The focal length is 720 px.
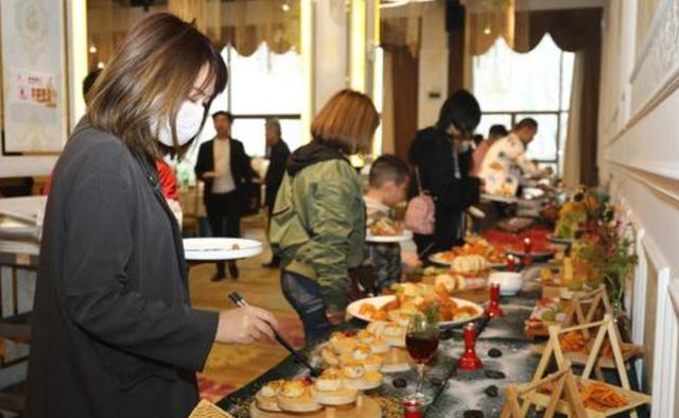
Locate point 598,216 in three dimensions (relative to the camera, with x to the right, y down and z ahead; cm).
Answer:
(137, 4, 381)

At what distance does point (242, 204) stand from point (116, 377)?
6.43 m

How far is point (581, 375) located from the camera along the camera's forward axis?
5.57 feet

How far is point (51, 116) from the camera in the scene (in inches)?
138

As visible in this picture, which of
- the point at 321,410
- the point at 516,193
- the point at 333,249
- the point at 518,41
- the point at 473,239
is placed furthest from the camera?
the point at 518,41

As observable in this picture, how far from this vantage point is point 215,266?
780 cm

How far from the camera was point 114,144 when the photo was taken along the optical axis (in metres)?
1.25

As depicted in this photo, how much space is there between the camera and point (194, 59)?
1.32 meters

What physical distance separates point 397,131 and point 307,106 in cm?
666

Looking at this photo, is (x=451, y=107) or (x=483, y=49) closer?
(x=451, y=107)

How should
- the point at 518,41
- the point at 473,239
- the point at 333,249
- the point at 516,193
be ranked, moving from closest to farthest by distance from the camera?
the point at 333,249, the point at 473,239, the point at 516,193, the point at 518,41

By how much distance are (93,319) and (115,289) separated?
0.06 m

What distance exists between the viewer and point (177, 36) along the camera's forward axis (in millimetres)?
1307

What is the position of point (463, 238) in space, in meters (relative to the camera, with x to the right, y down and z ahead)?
(0.81, 0.19, 4.76)

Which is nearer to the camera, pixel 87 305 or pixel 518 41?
pixel 87 305

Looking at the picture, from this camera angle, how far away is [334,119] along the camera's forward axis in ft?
8.66

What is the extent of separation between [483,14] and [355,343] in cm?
776

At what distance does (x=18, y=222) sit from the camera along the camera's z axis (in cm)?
266

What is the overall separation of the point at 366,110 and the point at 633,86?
3.25ft

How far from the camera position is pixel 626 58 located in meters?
3.55

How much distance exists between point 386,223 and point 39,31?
1.84m

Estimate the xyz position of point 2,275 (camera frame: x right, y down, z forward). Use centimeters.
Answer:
(-150, 30, 322)

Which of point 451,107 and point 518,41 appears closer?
point 451,107
